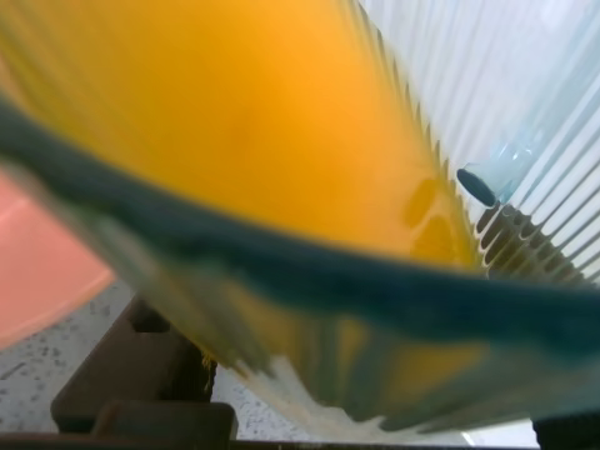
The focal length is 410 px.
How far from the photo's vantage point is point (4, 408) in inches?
5.39

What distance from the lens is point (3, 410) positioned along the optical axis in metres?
0.14

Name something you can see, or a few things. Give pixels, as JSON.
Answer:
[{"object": "liquid", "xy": [243, 113]}, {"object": "ribbed cup", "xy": [580, 149]}]

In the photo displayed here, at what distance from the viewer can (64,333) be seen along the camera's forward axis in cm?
15.6

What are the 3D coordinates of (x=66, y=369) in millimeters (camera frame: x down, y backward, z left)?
(53, -154, 85)

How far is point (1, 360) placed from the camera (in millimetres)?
139

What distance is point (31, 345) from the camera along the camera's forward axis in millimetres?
147

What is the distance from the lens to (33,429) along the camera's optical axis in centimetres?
14.2

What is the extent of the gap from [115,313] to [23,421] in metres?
0.05

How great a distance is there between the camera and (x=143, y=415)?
0.06 m

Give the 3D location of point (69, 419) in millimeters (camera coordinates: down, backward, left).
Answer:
(30, -65, 36)

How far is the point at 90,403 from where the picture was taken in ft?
0.22
